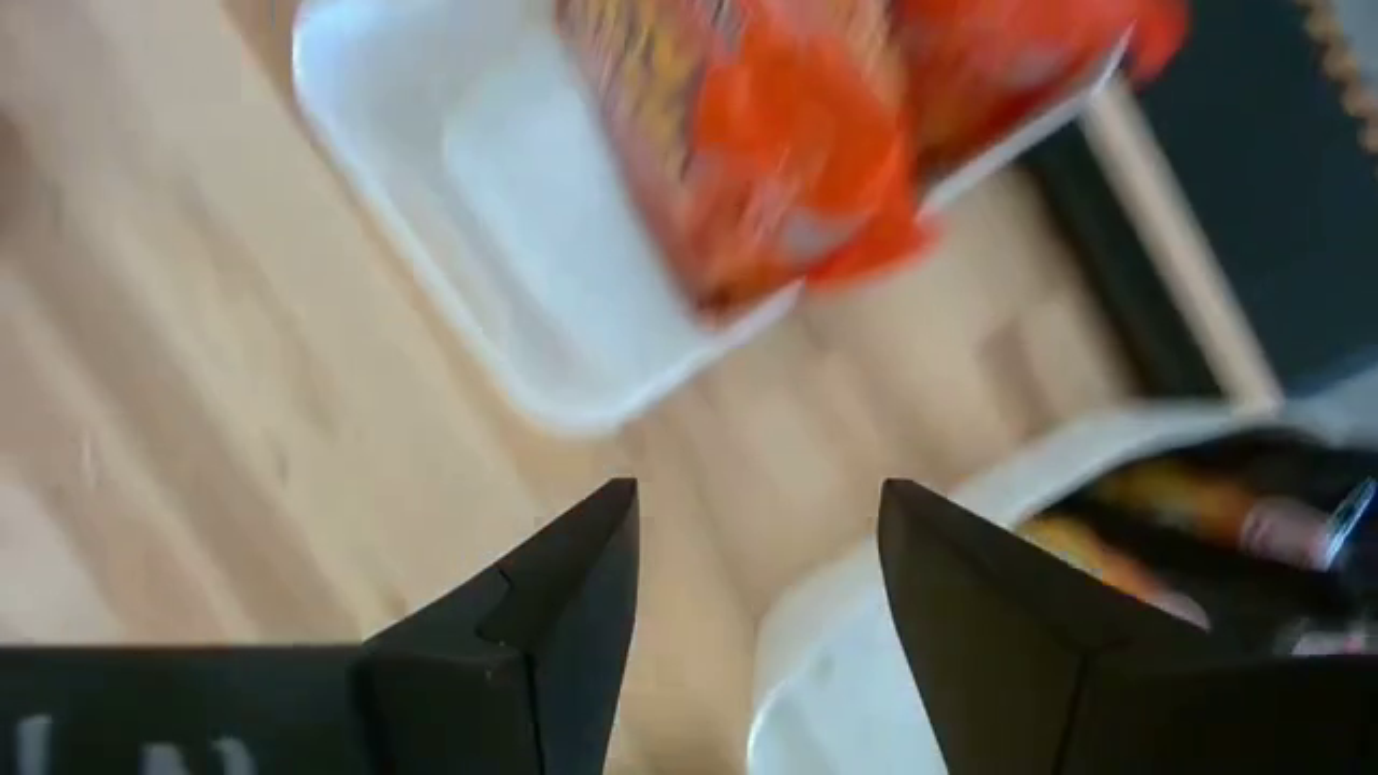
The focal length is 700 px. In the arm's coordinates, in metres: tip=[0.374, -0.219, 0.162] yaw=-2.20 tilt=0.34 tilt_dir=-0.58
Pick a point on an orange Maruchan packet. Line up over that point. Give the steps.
Orange Maruchan packet: pixel (743, 85)
Spot straight below the gripper: (731, 434)
Error right in the picture ≈ -0.001 m
Error up in the picture ≈ 0.092 m
Picture right, in the arm's axes = (cos(yaw), sin(yaw)) = (cos(-2.20), sin(-2.20)) = (-0.589, -0.808)
Picture up, in the arm's axes = (-sin(yaw), cos(yaw)) = (0.808, -0.589)
Move = error right × picture right + error up × picture up = -0.001 × (-0.589, -0.808) + 0.092 × (0.808, -0.589) = (0.075, -0.053) m
New position = tip + move = (0.374, -0.219) + (0.075, -0.053) = (0.449, -0.272) m
Distance to move = √(0.075² + (-0.053)²) = 0.092 m
Lined up before moving (within 0.02 m)? 0.092 ≥ 0.02, so no
